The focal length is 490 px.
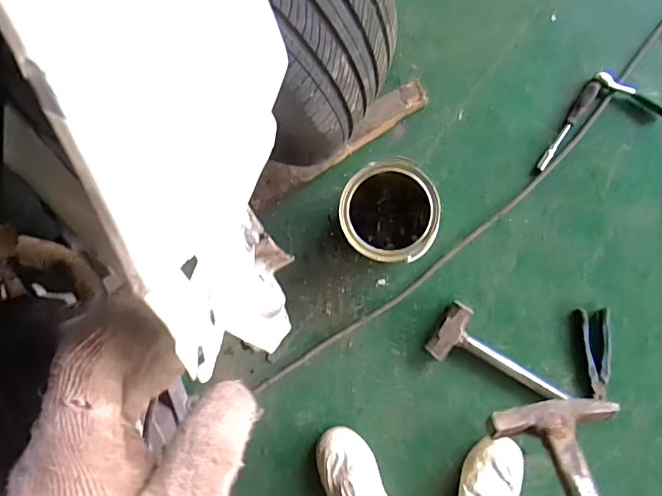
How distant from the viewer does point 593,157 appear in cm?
87.7

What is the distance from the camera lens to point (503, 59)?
35.69 inches

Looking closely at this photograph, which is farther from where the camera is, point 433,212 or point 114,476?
point 433,212

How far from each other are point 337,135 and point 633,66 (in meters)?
0.632

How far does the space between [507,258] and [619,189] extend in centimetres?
23.7

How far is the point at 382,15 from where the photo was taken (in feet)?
1.763

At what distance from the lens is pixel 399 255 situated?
794 millimetres

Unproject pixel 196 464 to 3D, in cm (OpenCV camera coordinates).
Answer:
(-5.1, 8.3, 19.1)

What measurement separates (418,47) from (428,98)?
0.117 meters

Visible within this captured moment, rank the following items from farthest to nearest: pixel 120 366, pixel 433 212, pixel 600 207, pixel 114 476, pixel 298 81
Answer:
pixel 600 207 → pixel 433 212 → pixel 298 81 → pixel 120 366 → pixel 114 476

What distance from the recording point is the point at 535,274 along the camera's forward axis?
2.964ft

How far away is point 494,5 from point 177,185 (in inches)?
34.30

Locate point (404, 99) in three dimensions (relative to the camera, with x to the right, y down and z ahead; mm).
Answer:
(135, -272, 896)

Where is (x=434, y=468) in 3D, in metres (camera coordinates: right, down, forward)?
(0.196, 0.417, 0.922)

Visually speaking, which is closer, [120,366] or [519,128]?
[120,366]

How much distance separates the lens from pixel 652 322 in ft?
2.950

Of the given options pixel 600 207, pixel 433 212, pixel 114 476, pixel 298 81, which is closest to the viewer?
pixel 114 476

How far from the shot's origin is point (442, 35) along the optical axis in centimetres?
92.5

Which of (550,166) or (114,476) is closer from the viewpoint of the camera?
(114,476)

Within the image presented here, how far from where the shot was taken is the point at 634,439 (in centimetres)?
88.1

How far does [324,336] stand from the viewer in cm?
95.8

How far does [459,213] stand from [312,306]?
33.3 centimetres

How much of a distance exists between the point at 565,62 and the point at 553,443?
0.776 meters
